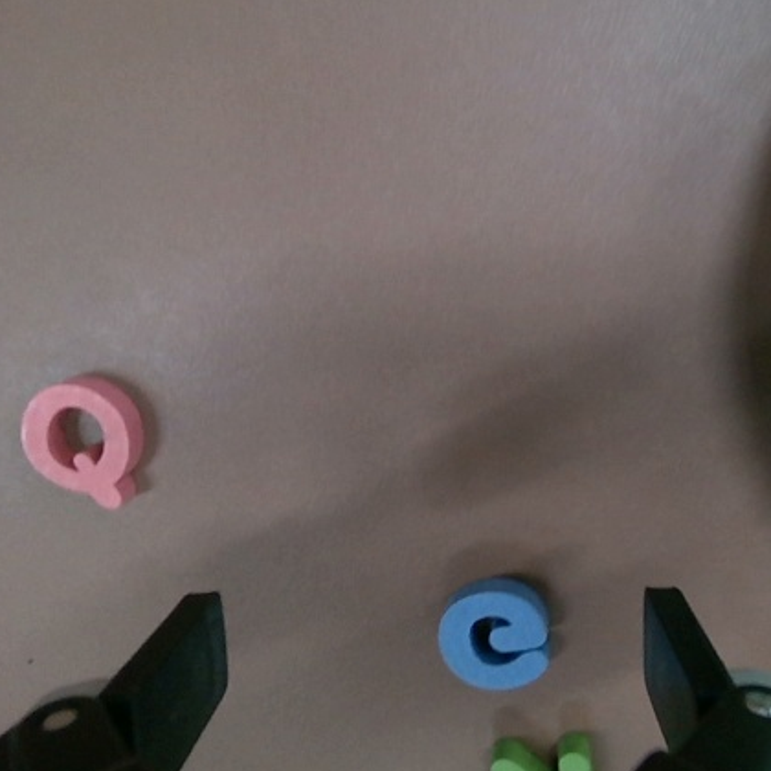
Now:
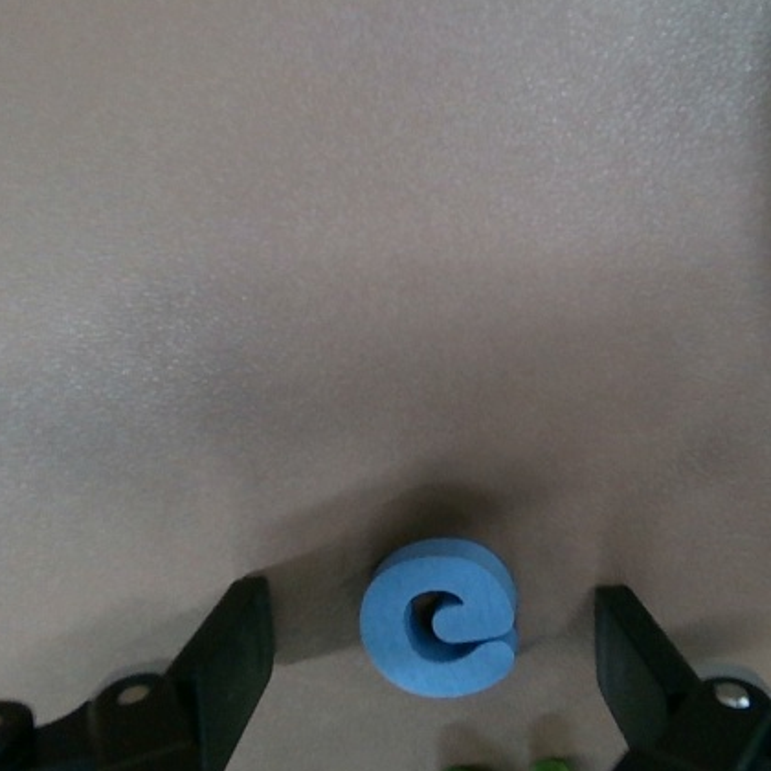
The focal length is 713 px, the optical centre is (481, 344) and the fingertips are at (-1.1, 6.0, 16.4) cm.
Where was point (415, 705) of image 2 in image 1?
[477, 695]
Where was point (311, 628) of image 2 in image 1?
[402, 641]
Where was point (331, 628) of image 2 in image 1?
[417, 641]
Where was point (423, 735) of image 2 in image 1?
[482, 715]
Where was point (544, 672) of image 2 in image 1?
[569, 670]
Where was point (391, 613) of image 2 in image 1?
[460, 631]
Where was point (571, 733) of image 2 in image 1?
[588, 714]
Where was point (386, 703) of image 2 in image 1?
[456, 693]
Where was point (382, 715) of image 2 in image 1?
[453, 701]
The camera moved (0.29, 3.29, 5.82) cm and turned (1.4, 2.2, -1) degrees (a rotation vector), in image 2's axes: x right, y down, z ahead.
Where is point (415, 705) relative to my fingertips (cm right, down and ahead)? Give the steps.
Match in image 1: (477, 695)
Lens distortion: small
Corrected for the turn = (477, 695) rotated by (-1.4, -2.2, 1) degrees = (443, 717)
Shift in x = 443 - 415 = 28 px
Pixels from centre = 443 - 481 = -38 px
Depth = (focal length × move right - pixels from centre × move ahead) / shift = (713 × 0.29 - (-38) × 5.82) / 28 = (206.77 - (-221.16)) / 28 = 427.93 / 28 = 15.3 cm
Right of the camera = (x - centre x) × depth / focal length = (415 - 481) × 15.3 / 713 = -1.4 cm
Down from the camera = (y - centre y) × depth / focal length = (705 - 344) × 15.3 / 713 = 7.7 cm
Offset = (right, down, depth) - fingertips = (-1.4, 7.7, 15.3) - (-1.1, 6.0, 16.4) = (-0.3, 1.7, -1.1) cm
Between the fingers? maybe
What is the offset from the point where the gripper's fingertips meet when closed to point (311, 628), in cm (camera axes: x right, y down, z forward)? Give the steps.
Match in image 1: (402, 641)
Lens distortion: small
Corrected for the turn = (402, 641) rotated by (-1.4, -2.2, 1) degrees = (368, 662)
Shift in x = 368 - 311 = 57 px
Pixels from centre = 368 - 481 = -113 px
Depth = (focal length × move right - pixels from centre × move ahead) / shift = (713 × 0.29 - (-113) × 5.82) / 57 = (206.77 - (-657.66)) / 57 = 864.43 / 57 = 15.2 cm
Right of the camera = (x - centre x) × depth / focal length = (311 - 481) × 15.2 / 713 = -3.6 cm
Down from the camera = (y - centre y) × depth / focal length = (628 - 344) × 15.2 / 713 = 6.1 cm
Offset = (right, down, depth) - fingertips = (-3.6, 6.1, 15.2) - (-1.1, 6.0, 16.4) = (-2.5, 0.1, -1.2) cm
Between the fingers? maybe
